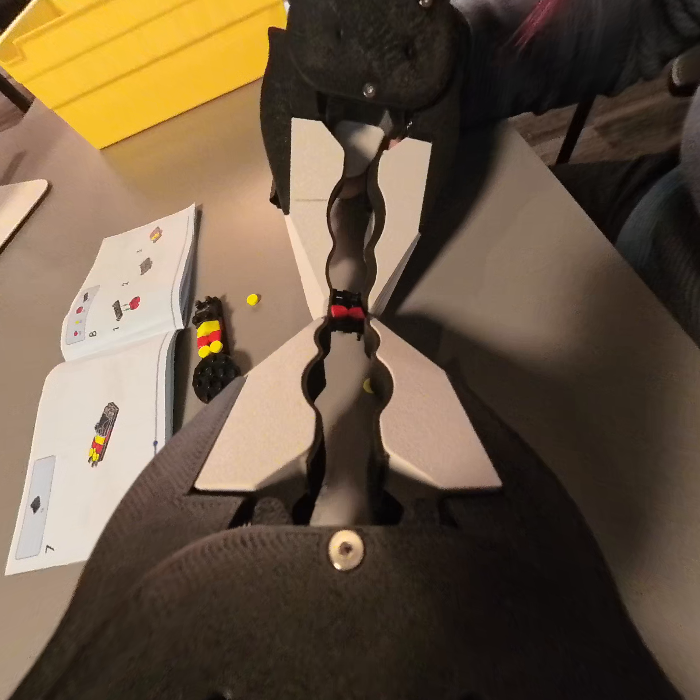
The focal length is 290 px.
<question>Depth-wise, the yellow bin @ (132, 64) or the loose yellow stud @ (252, 299): which comes first?
(a) the loose yellow stud
(b) the yellow bin</question>
<answer>(a) the loose yellow stud</answer>
<question>Compute the depth of pixel (156, 16) in camera coordinates.
(a) 13.9 centimeters
(b) 6.7 centimeters
(c) 29.0 centimeters</question>
<answer>(c) 29.0 centimeters</answer>
<question>Is it more than 30 centimeters from the camera to pixel (608, 328)?
(a) Yes
(b) No</question>
<answer>(b) No</answer>
<question>What is the depth value of pixel (311, 585)?
(a) 8.2 centimeters
(b) 4.6 centimeters
(c) 1.4 centimeters
(d) 2.6 centimeters</question>
<answer>(b) 4.6 centimeters</answer>
<question>How far from pixel (595, 358) is the loose yellow stud @ (252, 299)?
(a) 13.9 centimeters
(b) 29.2 centimeters
(c) 20.2 centimeters</question>
<answer>(c) 20.2 centimeters</answer>
<question>Tell me the distance from the viewpoint to pixel (356, 399).
(a) 11.1 centimeters
(b) 23.6 centimeters
(c) 16.2 centimeters
(d) 7.6 centimeters</question>
<answer>(c) 16.2 centimeters</answer>
